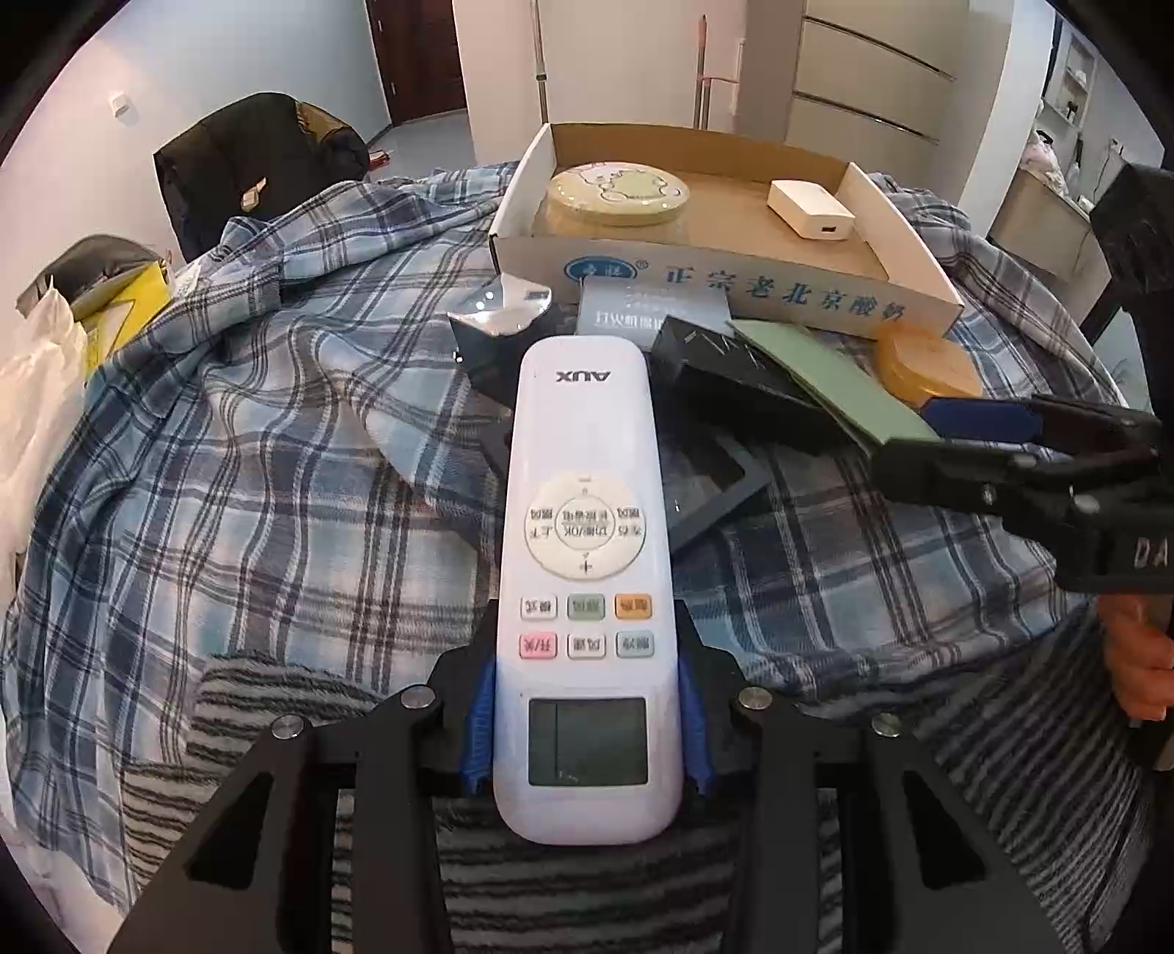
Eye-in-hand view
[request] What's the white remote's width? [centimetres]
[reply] approx. 3.9 centimetres
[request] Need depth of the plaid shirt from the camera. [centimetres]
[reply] approx. 15.6 centimetres
